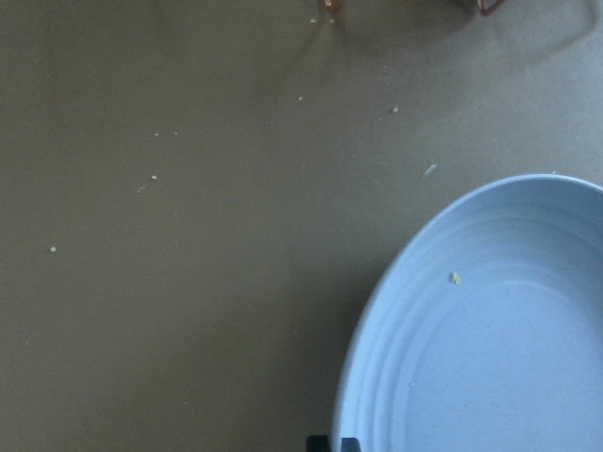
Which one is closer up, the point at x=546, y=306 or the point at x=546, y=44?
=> point at x=546, y=306
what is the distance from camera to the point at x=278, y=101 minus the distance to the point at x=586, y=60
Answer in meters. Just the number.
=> -0.046
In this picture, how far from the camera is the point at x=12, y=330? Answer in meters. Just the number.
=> 0.172
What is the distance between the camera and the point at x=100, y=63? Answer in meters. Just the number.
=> 0.193
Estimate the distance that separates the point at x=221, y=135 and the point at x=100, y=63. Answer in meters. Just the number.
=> 0.061
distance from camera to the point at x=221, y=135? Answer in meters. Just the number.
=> 0.201
